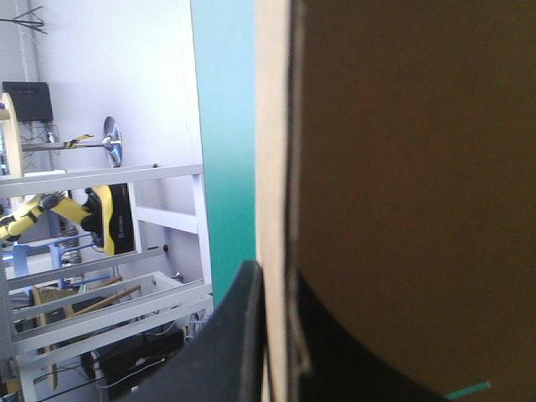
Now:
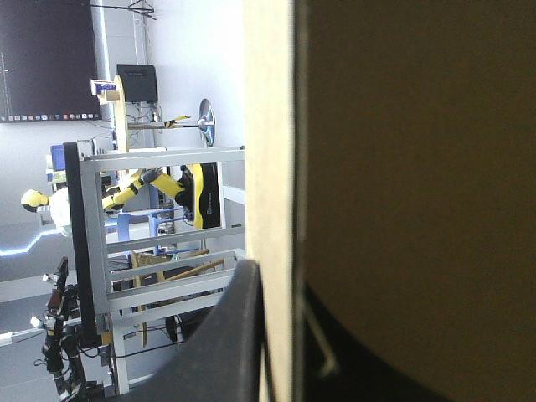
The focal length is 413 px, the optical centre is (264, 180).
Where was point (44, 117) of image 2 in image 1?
out of view
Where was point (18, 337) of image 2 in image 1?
out of view
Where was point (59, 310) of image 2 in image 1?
out of view
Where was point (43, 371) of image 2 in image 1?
out of view
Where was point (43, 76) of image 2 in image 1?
out of view
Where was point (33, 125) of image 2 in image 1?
out of view
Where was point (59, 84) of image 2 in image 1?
out of view
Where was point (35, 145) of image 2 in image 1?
out of view
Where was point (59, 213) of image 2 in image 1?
out of view
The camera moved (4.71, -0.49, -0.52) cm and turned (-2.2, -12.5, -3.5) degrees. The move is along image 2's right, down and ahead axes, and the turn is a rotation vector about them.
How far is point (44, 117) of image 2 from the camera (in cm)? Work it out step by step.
Same point in image 1: out of view, so can't triangulate
Depth by eye: about 466.3 cm
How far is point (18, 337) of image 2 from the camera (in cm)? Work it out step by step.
Same point in image 1: out of view, so can't triangulate
Depth by eye: about 439.0 cm
